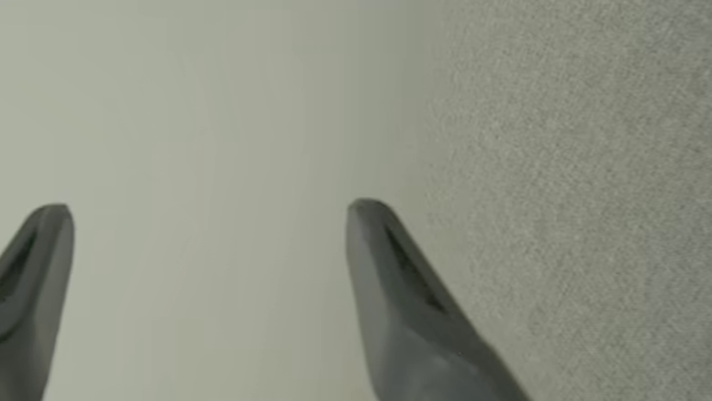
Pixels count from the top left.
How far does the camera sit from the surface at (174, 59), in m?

0.644 m.

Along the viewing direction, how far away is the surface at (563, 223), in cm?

25.3 cm.

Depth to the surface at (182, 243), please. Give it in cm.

77.3 cm.

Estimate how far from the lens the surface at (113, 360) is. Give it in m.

0.858 m.

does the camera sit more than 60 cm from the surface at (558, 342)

No.

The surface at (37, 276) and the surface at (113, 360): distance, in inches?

32.9 in.

